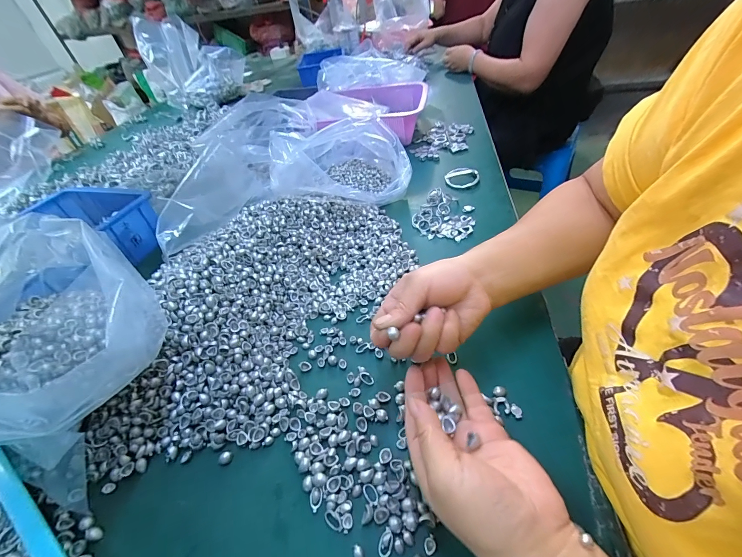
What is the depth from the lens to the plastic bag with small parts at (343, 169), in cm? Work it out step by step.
Edge pixels: (269, 164), (409, 159)
Real size across the line of sight ≈ 24.7 cm
Size in pixels = √((409 - 269)² + (164 - 159)²) = 140 px
Focal length ≈ 310 px
Distance from the camera = focal length × real size / size in pixels = 310 × 24.7 / 140 = 54.7 cm
